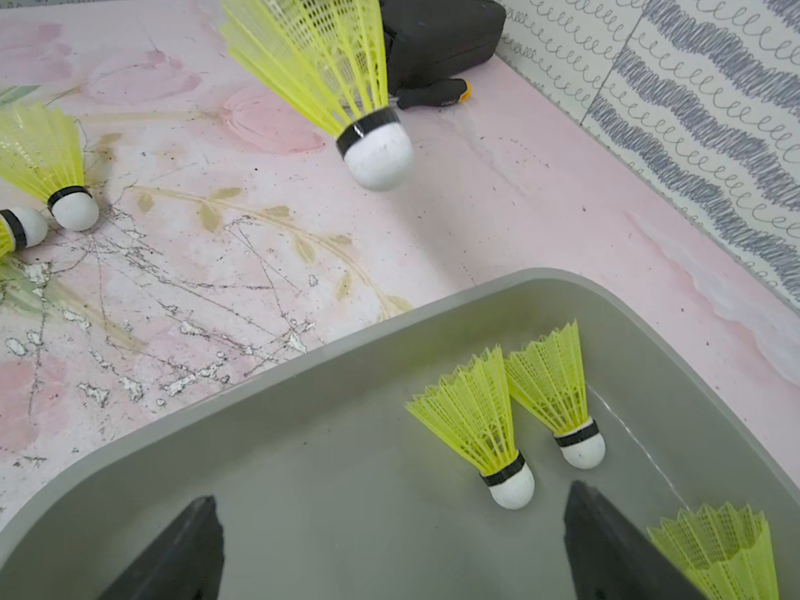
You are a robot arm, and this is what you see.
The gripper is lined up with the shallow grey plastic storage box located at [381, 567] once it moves 0.6cm to the left and 14.2cm down.
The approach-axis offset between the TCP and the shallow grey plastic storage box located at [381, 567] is 7.5cm.
